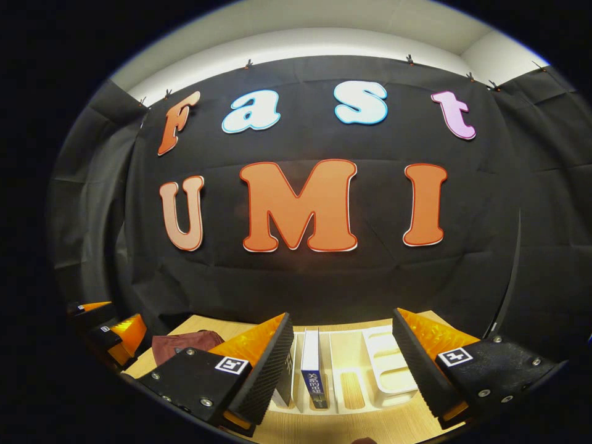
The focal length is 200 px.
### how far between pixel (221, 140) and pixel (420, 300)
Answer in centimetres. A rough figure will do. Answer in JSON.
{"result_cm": 96}

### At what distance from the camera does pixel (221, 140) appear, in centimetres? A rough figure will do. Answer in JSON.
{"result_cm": 57}

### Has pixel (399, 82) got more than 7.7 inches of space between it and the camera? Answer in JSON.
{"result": true}

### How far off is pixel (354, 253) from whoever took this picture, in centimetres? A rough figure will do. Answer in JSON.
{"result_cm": 57}

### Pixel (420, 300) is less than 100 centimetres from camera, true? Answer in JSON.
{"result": true}

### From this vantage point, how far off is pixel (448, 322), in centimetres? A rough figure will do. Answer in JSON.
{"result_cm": 57}

